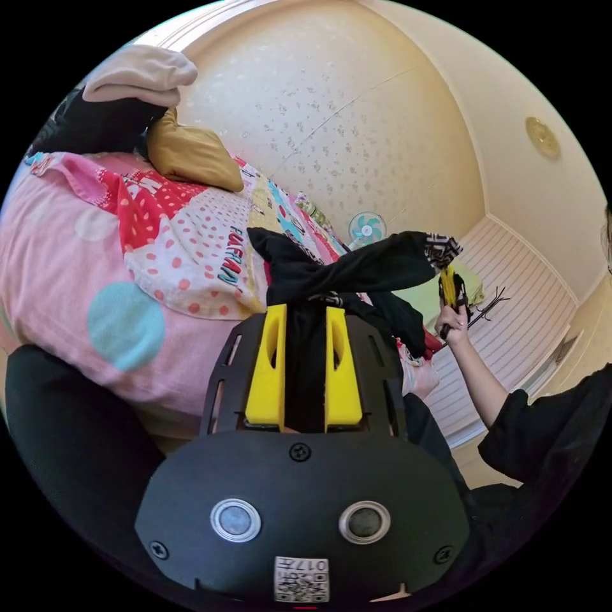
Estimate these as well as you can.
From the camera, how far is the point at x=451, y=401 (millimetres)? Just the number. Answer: 1845
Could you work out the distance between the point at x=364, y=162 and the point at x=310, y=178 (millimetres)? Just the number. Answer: 584
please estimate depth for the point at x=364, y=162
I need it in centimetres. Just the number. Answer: 138.6
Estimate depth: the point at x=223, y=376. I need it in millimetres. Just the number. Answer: 73
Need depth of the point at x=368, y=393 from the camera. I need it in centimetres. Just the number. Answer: 7.0
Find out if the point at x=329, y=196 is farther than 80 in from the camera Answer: No
